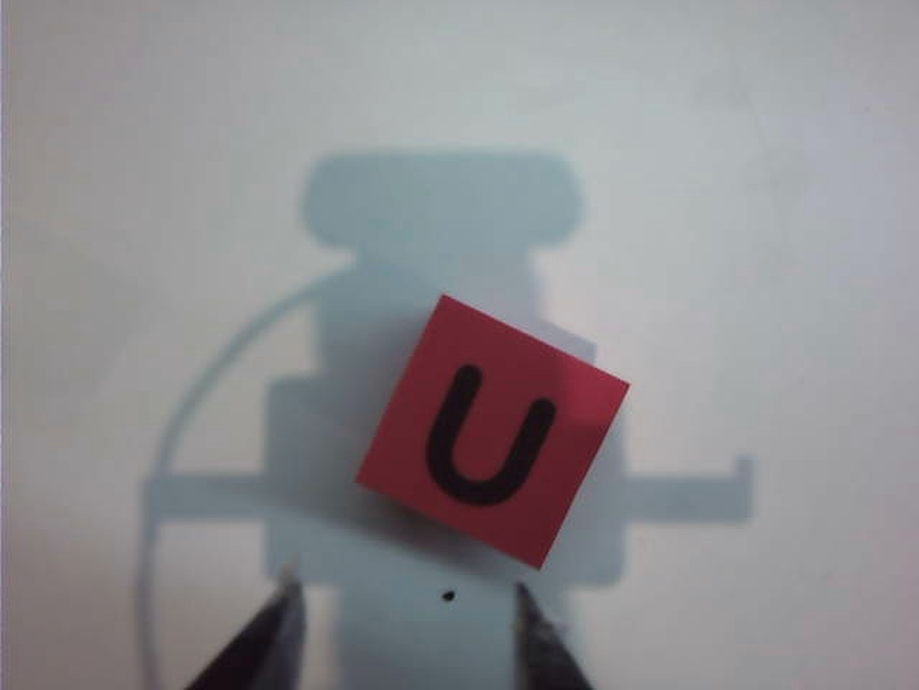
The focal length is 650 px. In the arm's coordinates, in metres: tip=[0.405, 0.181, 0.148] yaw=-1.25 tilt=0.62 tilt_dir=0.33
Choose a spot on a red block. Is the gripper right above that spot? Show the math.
Red block: pixel (496, 423)
Spot straight below the gripper: (435, 516)
Gap right in the image ≈ 0.014 m
Gap up in the image ≈ 0.023 m
Image right, in the arm's axes = (cos(yaw), sin(yaw)) = (cos(-1.25), sin(-1.25)) = (0.315, -0.949)
Image up, in the arm's axes = (-sin(yaw), cos(yaw)) = (0.949, 0.315)
Move = gap right × image right + gap up × image up = 0.014 × (0.315, -0.949) + 0.023 × (0.949, 0.315) = (0.026, -0.006) m
Goal = tip + move = (0.405, 0.181) + (0.026, -0.006) = (0.431, 0.175) m
Length of the move = √(0.026² + (-0.006)²) = 0.027 m
Lined up (within 0.02 m)? 0.027 ≥ 0.02, so no
